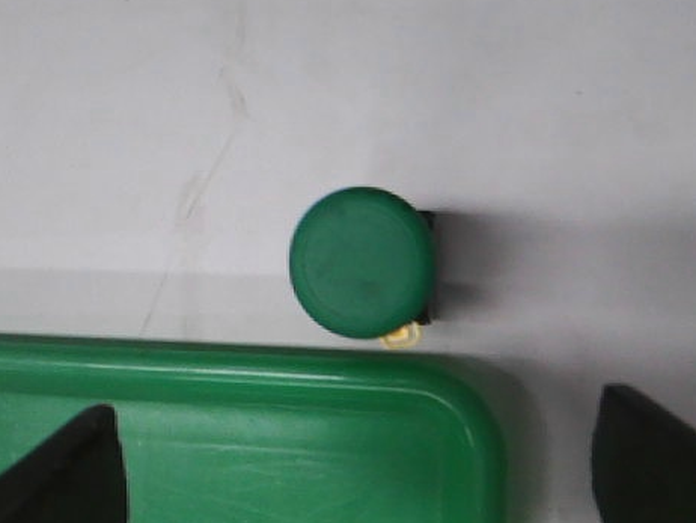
the green tray at (252, 478) z-depth ... 271 millimeters
measured depth of the green button at (363, 266) ... 190 millimeters
the point at (409, 498) depth value ... 262 millimeters
line length the green button at (363, 266) to the point at (427, 406) ... 70 millimeters
